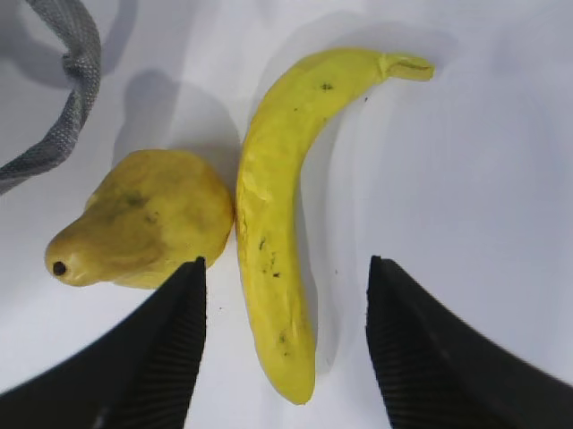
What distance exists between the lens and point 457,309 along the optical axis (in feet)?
0.855

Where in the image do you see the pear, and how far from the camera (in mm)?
(148, 219), 198 mm

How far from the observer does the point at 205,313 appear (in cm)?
11.9

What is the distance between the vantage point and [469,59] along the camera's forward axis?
0.775 feet

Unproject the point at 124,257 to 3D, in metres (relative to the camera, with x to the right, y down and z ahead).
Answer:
(-0.070, 0.025, 0.188)

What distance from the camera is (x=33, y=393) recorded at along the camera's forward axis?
0.064 metres

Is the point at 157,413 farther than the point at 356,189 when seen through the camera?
No

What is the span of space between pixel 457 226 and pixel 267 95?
13.0 cm

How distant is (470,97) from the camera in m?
0.240

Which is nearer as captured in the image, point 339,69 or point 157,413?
point 157,413

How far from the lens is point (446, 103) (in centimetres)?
24.1

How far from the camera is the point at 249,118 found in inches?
9.89

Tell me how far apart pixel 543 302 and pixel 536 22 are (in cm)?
15.5

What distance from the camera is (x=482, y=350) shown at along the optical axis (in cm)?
7.6

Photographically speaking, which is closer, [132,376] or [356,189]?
[132,376]

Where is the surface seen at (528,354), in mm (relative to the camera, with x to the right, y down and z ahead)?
(142, 93, 262)

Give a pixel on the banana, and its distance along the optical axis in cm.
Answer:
(278, 206), 22.3 cm

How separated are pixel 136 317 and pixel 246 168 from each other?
5.47 inches

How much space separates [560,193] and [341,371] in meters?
0.164
